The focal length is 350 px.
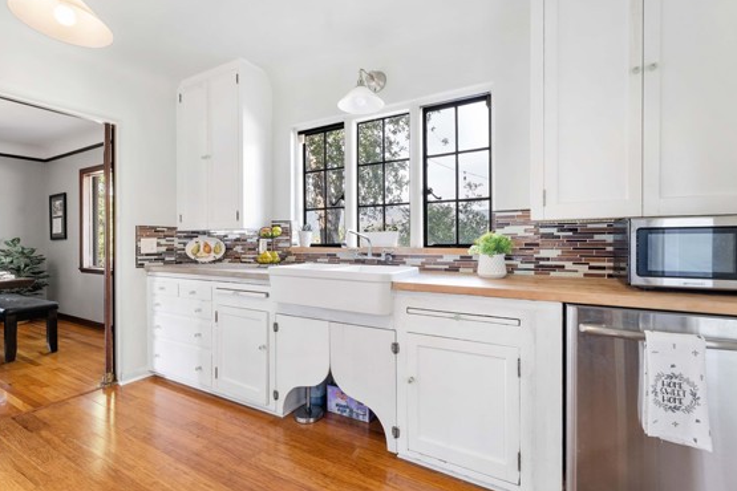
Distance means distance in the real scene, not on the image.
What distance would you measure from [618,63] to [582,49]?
163mm

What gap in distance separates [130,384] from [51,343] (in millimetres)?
1533

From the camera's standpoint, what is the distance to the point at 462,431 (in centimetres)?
168

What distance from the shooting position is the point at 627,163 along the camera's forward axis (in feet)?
4.94

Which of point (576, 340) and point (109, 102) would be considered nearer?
point (576, 340)

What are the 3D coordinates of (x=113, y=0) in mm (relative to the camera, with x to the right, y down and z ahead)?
(-1511, -1454, 2079)

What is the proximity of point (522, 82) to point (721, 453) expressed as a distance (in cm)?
193

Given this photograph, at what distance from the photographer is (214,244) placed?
3.36 m

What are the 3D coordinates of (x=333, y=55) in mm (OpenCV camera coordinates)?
(-267, -1479, 2726)

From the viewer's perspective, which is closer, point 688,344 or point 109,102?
point 688,344

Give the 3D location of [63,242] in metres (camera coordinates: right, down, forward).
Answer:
(-4.38, -0.05, 5.06)

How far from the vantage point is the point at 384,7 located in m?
2.15

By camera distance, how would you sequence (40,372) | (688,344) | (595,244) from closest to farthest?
(688,344) < (595,244) < (40,372)

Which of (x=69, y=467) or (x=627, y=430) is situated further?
(x=69, y=467)

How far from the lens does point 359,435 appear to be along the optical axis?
211cm

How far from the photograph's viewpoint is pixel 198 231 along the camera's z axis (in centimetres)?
343

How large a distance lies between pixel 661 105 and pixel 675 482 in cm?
144

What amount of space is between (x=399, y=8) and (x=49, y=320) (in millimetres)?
4342

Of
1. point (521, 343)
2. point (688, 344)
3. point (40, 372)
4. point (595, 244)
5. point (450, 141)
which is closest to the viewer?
point (688, 344)

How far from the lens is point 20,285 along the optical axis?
4.26m

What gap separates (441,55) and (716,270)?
6.29 ft

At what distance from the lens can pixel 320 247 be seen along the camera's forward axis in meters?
2.90

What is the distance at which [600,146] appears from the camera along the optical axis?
1.56 metres
